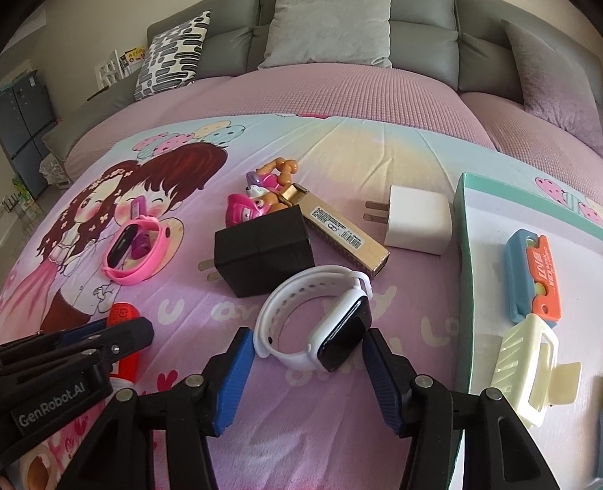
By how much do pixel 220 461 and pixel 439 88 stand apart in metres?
0.753

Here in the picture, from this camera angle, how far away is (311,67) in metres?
0.548

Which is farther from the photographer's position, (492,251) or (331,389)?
(492,251)

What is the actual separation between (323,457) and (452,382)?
0.247 feet

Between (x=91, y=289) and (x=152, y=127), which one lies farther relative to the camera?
(x=152, y=127)

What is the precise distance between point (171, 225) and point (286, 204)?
0.360 ft

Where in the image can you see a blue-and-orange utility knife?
(533, 277)

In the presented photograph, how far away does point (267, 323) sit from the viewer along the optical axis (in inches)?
4.82

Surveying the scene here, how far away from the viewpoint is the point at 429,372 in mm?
103

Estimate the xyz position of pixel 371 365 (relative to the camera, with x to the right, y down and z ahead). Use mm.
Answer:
(30, 50, 94)

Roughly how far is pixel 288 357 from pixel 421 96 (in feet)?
1.695

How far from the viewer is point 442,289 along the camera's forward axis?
133 millimetres

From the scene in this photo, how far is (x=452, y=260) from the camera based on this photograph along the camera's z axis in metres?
0.144

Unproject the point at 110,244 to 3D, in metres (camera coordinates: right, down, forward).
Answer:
(-0.157, -0.004, 0.162)

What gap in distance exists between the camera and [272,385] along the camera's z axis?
11.0 centimetres

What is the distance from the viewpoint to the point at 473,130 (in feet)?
1.031

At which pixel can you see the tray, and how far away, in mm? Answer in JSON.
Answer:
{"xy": [464, 289], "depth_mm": 115}

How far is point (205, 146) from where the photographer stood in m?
0.276

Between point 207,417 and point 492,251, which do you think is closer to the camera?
point 207,417
